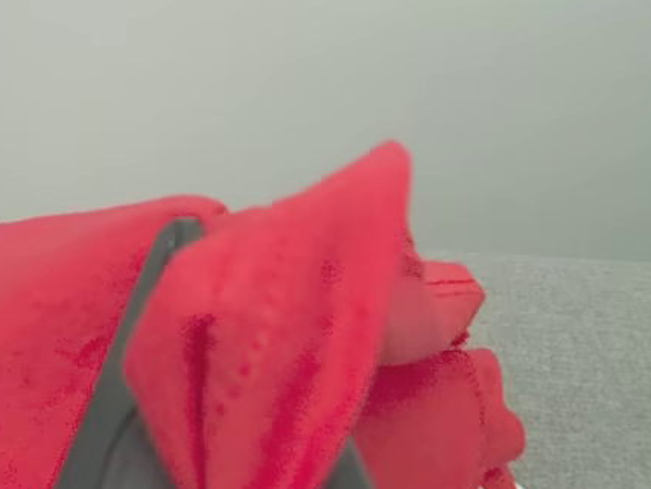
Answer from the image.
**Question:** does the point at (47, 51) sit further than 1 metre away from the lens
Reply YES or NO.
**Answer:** NO.

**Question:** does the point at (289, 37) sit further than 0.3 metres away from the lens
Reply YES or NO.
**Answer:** YES.

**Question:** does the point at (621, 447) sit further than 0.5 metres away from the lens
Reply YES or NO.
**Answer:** NO.

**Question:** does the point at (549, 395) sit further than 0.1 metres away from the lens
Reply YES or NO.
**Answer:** YES.

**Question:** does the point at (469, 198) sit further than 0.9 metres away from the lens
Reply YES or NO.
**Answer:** NO.

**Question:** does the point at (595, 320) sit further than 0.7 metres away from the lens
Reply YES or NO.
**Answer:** NO.

